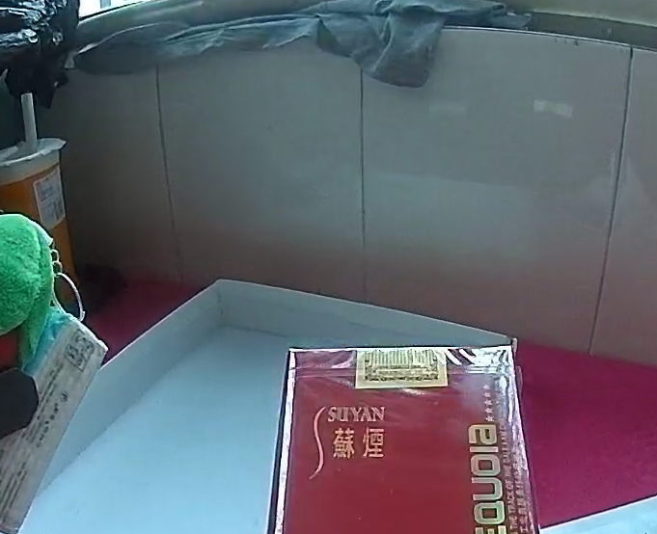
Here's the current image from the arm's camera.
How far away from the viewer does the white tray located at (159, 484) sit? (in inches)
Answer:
Around 13.4in.
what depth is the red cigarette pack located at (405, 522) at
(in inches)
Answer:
4.0in from the camera.
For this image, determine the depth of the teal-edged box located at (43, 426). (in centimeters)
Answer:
About 17.2cm from the camera.
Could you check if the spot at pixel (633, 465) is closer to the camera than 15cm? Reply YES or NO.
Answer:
NO
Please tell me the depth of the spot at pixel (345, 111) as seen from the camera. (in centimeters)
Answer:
Close to 46.8cm.
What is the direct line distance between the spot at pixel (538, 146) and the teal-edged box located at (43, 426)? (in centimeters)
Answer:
The distance is about 37.3cm.
